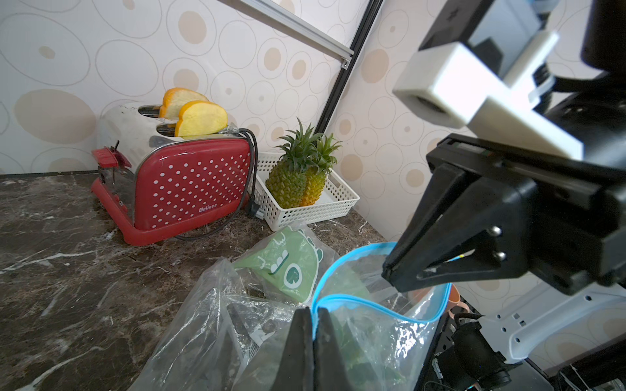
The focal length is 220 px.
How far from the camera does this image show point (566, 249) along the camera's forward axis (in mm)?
116

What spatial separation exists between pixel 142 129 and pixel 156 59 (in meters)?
0.225

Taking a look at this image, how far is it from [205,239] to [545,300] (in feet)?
1.963

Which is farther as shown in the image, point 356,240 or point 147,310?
point 356,240

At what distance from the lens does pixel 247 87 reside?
25.95 inches

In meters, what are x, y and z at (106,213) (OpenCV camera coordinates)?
(-0.399, 0.034, 0.429)

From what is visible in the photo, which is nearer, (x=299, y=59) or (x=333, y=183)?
(x=299, y=59)

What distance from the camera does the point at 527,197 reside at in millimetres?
112

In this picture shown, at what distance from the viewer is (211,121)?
0.432 m

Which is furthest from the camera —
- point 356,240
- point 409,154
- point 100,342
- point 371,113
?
point 371,113

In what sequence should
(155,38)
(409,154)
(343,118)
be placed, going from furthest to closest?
(343,118) > (409,154) > (155,38)

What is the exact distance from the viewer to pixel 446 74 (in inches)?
3.40

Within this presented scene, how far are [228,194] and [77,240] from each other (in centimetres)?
25.9

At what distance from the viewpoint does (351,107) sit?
2.888 feet

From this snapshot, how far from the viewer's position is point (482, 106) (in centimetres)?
10.1

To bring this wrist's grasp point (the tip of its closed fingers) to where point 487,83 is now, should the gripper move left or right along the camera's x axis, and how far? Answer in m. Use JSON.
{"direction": "right", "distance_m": 0.073}

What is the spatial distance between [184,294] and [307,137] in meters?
0.393

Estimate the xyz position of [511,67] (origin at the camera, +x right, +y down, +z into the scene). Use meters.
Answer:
(0.083, -0.049, 0.090)

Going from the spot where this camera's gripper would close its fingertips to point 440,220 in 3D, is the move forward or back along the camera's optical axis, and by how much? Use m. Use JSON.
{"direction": "forward", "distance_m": 0.037}

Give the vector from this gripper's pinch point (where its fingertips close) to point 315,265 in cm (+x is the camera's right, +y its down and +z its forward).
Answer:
(1.2, 9.2, 38.0)

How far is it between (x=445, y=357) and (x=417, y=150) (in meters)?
0.542

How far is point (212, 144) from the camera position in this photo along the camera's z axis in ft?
1.332

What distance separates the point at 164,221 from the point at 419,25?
2.842 feet

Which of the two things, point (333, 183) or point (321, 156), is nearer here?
point (321, 156)

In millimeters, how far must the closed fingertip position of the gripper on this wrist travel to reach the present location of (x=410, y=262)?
74

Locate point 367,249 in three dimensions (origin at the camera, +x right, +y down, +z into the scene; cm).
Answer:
(4.2, 3.7, 15.9)

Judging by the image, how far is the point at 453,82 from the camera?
88mm
